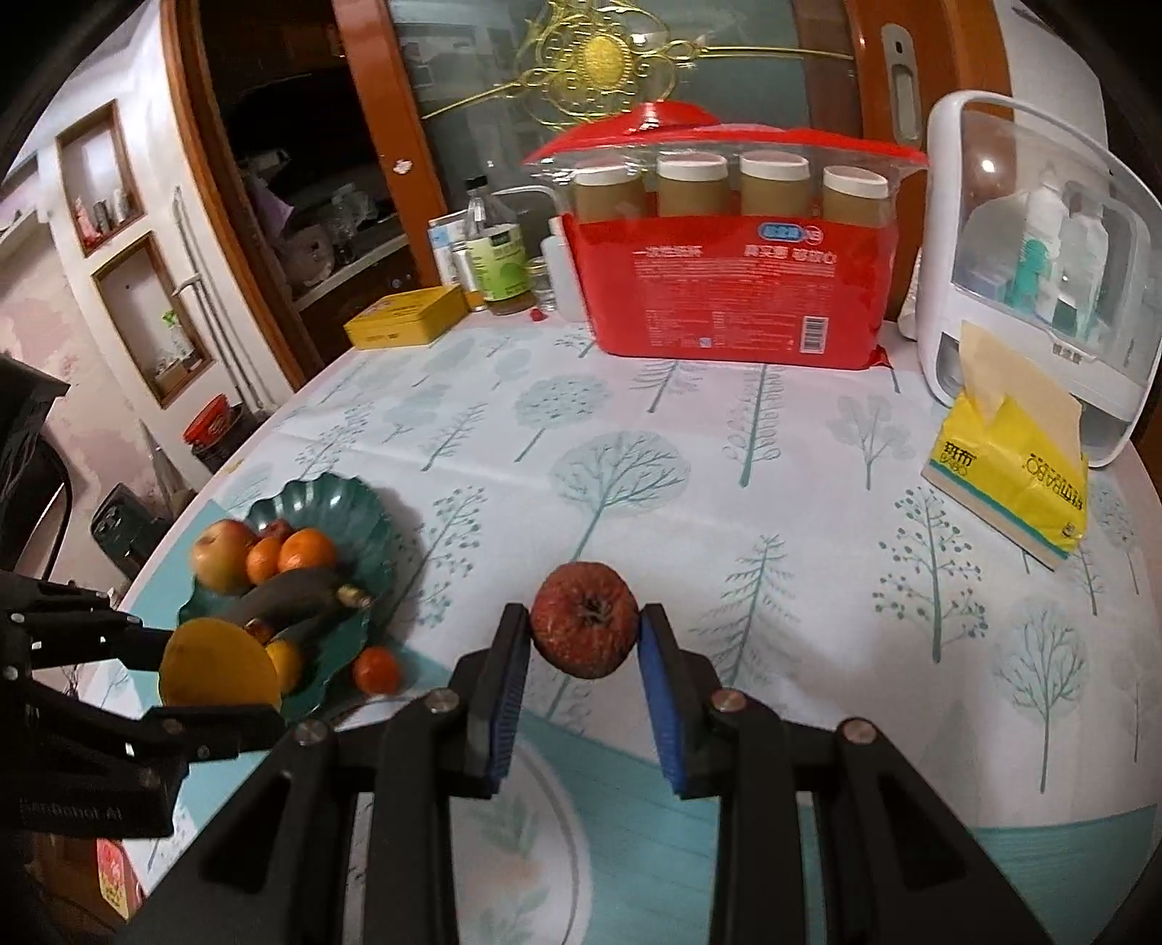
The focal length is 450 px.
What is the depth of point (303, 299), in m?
1.094
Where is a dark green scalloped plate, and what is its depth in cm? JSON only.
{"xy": [340, 507], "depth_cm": 32.7}
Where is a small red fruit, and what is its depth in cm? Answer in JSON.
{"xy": [377, 674], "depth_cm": 21.5}
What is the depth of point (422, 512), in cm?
32.6
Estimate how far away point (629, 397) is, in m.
0.374
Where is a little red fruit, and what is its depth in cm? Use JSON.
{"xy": [582, 608], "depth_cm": 10.9}
